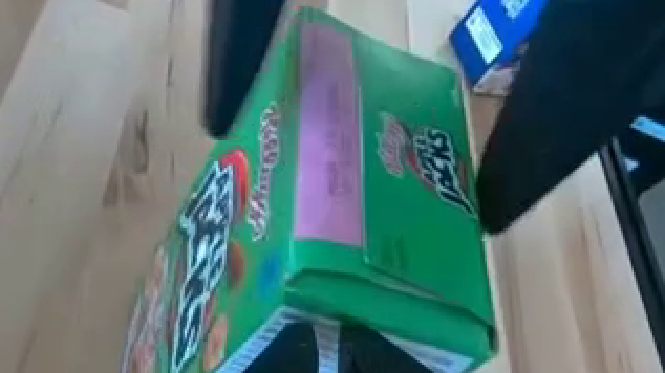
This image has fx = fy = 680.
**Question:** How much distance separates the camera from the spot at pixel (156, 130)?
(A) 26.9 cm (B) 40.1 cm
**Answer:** A

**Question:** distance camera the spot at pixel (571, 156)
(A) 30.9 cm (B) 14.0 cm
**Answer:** B

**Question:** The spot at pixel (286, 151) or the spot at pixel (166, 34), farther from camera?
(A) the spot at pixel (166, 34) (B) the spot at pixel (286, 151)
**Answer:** A

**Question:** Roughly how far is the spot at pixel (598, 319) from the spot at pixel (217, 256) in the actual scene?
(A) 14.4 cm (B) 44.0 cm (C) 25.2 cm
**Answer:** C

